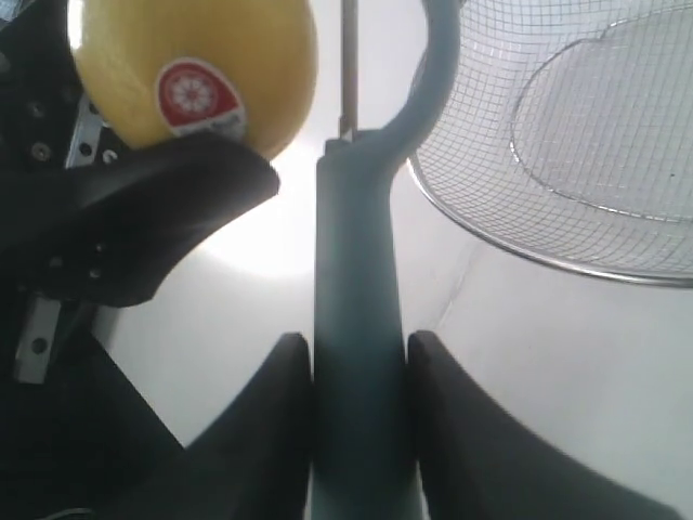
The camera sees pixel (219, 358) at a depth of 57.9 centimetres.
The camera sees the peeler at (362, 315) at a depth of 10.3 centimetres.
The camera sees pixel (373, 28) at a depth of 53.7 centimetres.
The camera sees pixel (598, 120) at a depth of 33.4 centimetres.
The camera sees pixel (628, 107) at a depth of 32.2 centimetres.
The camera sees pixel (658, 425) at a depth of 27.2 centimetres.
